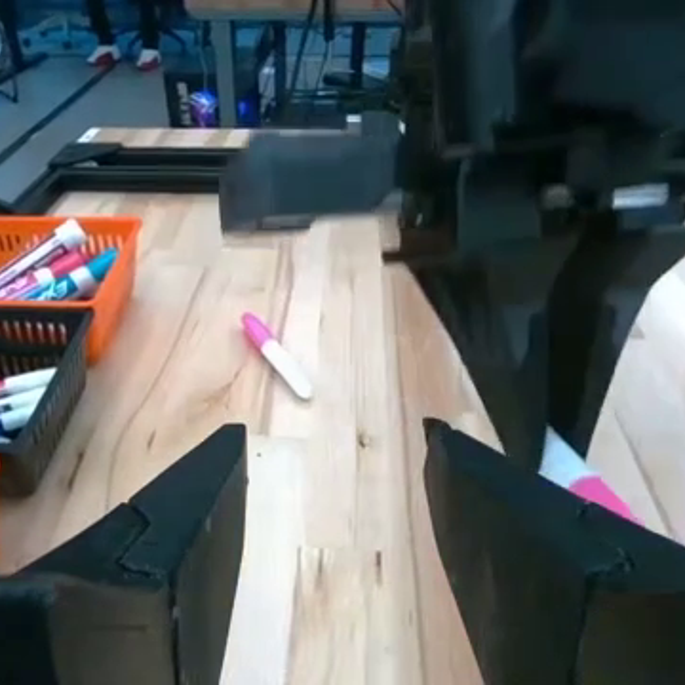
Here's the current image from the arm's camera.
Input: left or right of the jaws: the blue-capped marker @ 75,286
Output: Left, judging by the image.
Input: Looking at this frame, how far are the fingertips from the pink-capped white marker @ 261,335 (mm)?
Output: Roughly 301mm.
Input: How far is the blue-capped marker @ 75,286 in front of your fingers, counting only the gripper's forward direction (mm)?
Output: About 310mm along the axis.
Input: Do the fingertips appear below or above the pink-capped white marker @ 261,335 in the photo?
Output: The fingertips appear below the pink-capped white marker @ 261,335 in the photo.
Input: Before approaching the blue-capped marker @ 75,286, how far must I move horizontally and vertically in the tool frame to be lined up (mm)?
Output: Move 153mm left and 48mm down.
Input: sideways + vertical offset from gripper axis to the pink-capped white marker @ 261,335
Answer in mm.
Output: Move 26mm left and 76mm down.
